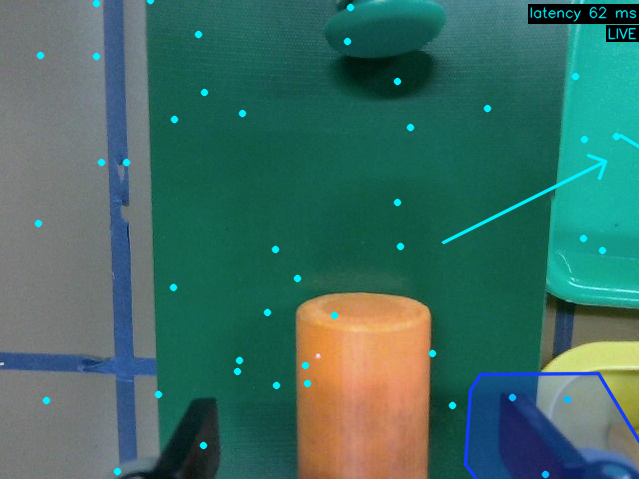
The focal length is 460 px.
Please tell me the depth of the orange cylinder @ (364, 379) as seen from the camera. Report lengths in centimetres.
14.0 centimetres
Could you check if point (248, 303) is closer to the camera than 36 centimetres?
yes
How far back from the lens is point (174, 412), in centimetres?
18.0 centimetres
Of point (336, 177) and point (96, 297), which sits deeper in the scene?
point (96, 297)
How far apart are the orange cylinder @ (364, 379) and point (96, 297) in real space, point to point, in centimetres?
17.2 centimetres
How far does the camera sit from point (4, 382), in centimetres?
25.3 centimetres
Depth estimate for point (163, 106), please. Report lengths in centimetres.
16.5 centimetres
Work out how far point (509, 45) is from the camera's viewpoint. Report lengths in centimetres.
16.4 centimetres
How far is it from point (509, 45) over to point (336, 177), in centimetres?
7.7 centimetres
